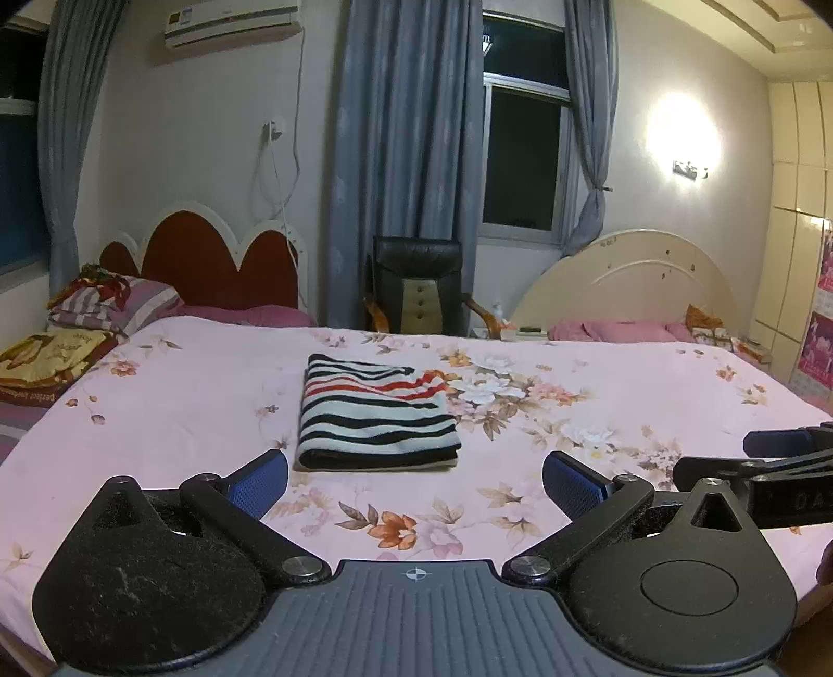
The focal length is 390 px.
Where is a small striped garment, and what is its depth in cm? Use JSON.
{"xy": [376, 414], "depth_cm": 54.9}
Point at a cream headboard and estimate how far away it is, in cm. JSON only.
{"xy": [635, 281], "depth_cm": 217.5}
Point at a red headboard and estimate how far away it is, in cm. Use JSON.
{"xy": [209, 261], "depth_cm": 187.3}
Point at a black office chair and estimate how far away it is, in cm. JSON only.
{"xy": [419, 284], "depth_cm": 185.8}
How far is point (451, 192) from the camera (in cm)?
187.7
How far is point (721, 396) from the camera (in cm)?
74.7
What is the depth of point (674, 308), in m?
2.27
